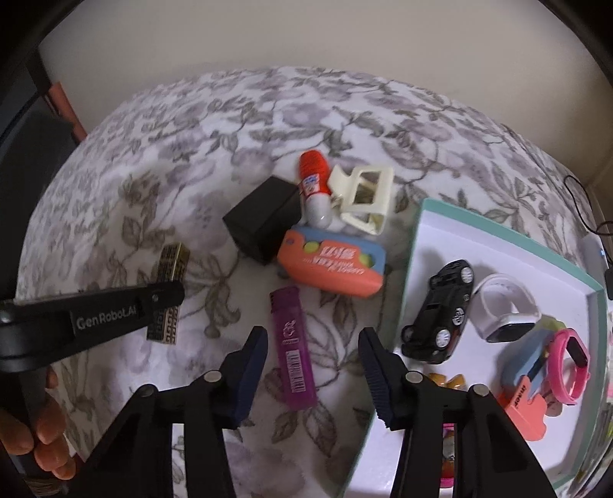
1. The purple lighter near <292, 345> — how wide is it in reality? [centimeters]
1.9cm
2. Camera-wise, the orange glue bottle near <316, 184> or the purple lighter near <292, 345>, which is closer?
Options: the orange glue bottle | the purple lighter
the purple lighter
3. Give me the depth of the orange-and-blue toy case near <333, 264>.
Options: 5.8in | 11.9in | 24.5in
5.8in
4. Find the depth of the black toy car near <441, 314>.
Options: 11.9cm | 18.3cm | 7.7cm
11.9cm
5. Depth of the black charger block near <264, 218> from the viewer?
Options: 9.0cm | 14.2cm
14.2cm
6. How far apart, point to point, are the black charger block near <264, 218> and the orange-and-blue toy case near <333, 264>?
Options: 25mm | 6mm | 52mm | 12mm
52mm
